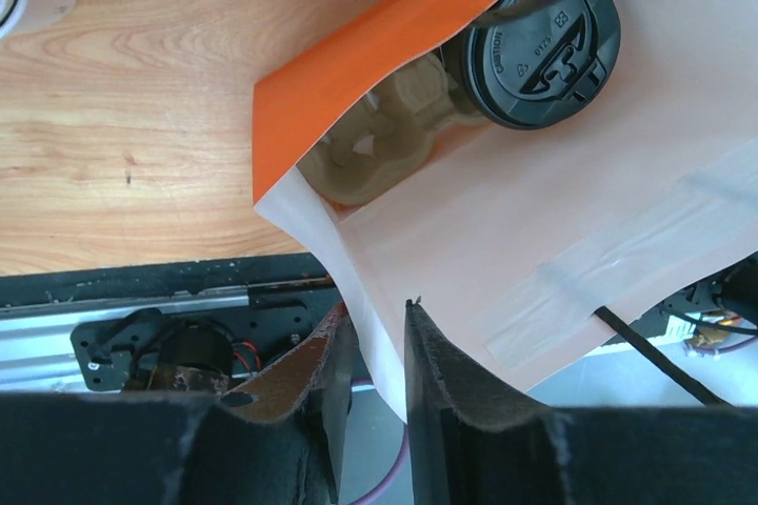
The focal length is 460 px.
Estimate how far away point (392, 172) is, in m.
0.35
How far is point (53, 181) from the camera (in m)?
0.34
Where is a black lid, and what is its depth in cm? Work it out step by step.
Location: (537, 62)
Edges: (467, 89), (619, 43)
Span in the image = √((619 - 467)² + (89 - 43)²) = 159 px
Physical span ≈ 8.5 cm
Distance = focal length · physical span / span in the image = 460 · 8.5 / 159 = 24.6 cm
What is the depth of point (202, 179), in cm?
36.0
